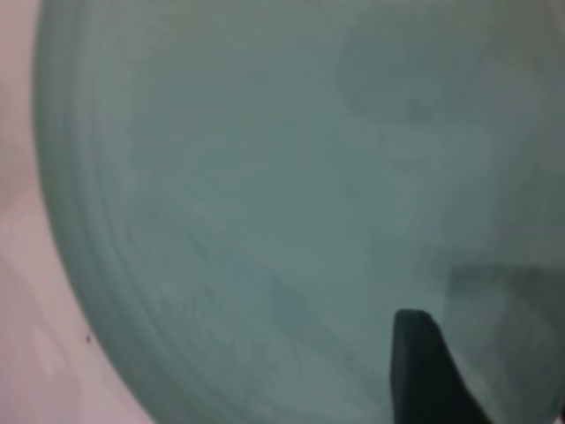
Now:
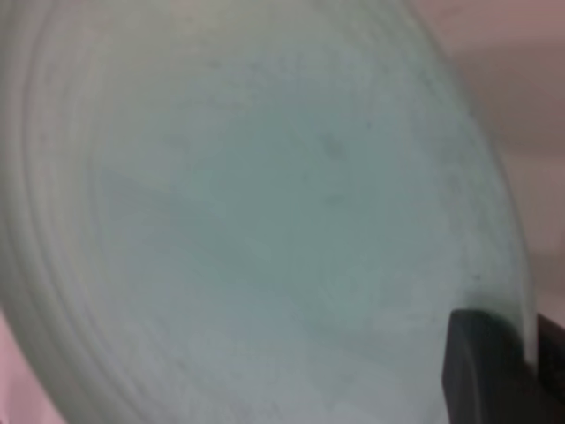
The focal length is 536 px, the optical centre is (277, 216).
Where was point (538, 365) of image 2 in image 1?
on the gripper
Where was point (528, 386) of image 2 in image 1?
on the gripper
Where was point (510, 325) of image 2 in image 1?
on the gripper
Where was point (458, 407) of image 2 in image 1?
on the gripper
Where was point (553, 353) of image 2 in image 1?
on the gripper
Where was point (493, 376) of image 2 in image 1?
on the gripper
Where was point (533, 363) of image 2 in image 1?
on the gripper
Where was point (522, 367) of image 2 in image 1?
on the gripper
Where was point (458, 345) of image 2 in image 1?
on the gripper
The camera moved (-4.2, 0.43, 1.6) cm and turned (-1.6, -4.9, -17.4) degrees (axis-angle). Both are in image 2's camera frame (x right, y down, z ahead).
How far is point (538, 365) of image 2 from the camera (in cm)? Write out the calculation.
In image 1: it moves with the camera, so can't triangulate
Estimated depth ≈ 11.1 cm
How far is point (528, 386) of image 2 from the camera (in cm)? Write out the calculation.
In image 1: it moves with the camera, so can't triangulate
Estimated depth ≈ 9.2 cm
